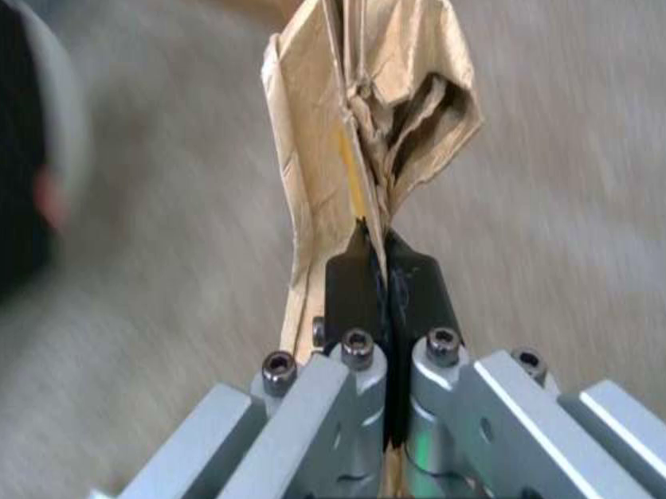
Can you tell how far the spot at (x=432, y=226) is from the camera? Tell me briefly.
18.8 inches, roughly.
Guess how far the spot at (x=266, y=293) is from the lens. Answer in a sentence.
It's roughly 18.9 inches from the lens.
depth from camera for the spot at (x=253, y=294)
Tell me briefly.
19.0 inches, roughly.
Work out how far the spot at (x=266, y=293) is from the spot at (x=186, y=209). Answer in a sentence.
That's roughly 6.3 inches.
